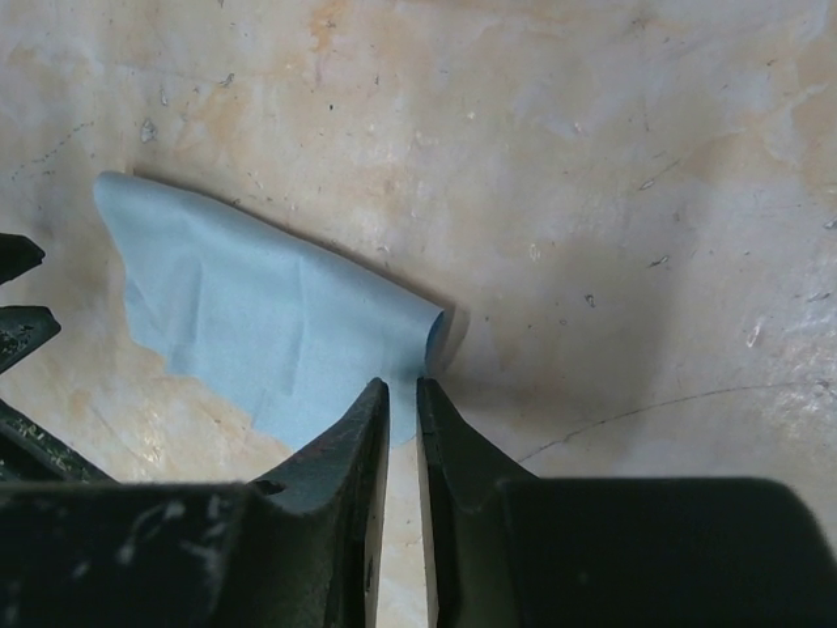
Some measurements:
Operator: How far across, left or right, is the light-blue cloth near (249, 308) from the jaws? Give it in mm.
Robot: left by 54
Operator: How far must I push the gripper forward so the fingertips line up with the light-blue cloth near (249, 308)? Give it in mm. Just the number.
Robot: 35
